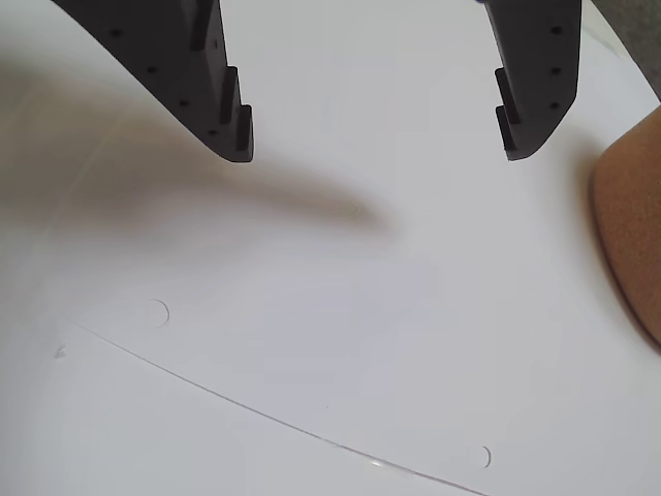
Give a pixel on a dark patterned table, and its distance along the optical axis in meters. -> I can't find the dark patterned table in this picture.
Do you have the bare white table in sight? Return a boolean. -> True
